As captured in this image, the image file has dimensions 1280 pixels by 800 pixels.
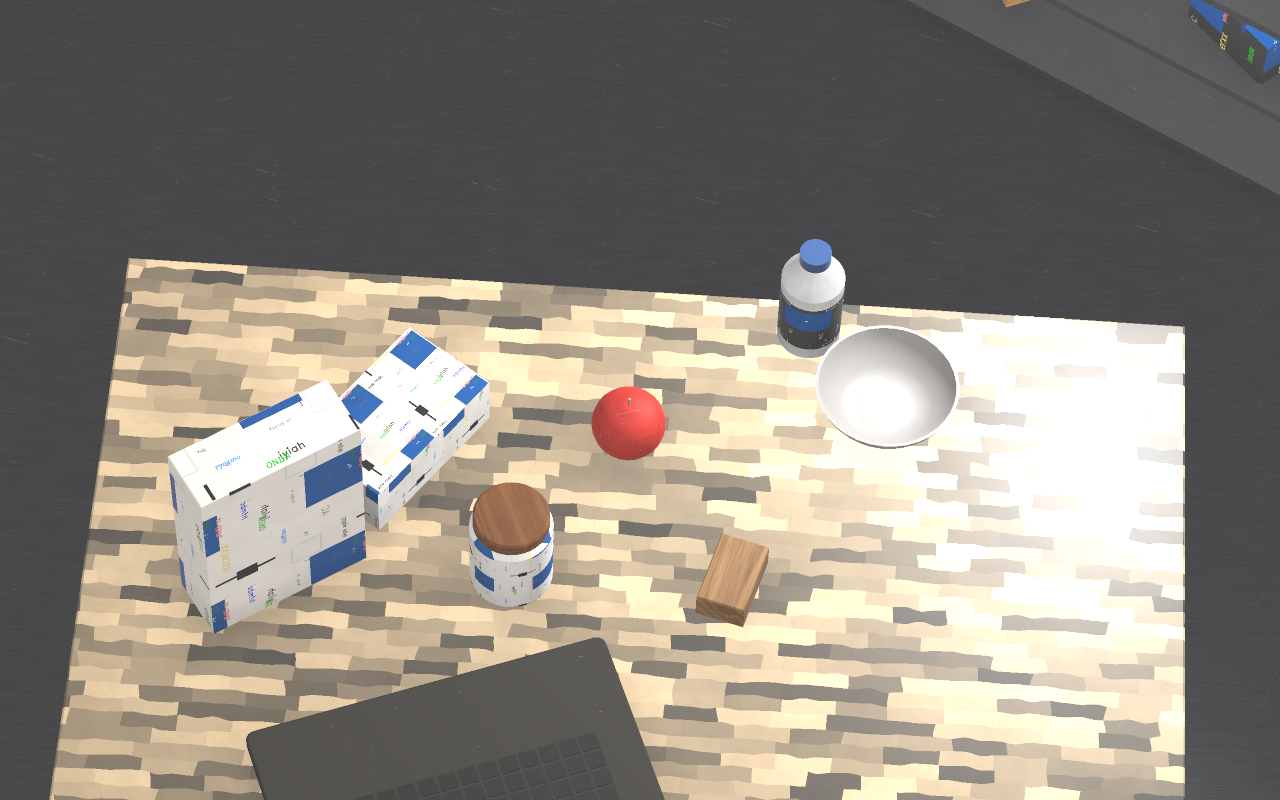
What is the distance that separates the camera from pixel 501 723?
427.4 centimetres

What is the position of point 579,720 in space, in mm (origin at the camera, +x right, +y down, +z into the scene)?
(-55, 290, 4278)

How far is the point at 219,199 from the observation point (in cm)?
533.5

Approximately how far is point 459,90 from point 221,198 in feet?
1.009

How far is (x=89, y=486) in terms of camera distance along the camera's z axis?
16.812 feet

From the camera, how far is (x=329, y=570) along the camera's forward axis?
4358 mm

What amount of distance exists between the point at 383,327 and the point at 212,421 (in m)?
0.192

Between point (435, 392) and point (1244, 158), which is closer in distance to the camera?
point (435, 392)

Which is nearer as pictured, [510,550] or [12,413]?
[510,550]

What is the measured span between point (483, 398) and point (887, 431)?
38.3 centimetres

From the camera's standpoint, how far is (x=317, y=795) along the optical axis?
4.230 metres

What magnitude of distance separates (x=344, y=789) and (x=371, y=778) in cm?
2.6

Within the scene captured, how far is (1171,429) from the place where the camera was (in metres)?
4.477

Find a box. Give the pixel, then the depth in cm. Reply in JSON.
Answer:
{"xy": [411, 419], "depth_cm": 438.8}

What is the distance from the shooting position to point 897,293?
17.347ft

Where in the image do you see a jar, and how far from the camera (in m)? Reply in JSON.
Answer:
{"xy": [511, 545], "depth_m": 4.266}

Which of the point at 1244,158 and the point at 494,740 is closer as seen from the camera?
the point at 494,740

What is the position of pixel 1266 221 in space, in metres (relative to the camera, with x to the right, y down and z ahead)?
(0.709, -0.202, 5.353)

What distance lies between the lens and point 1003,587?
14.365 ft
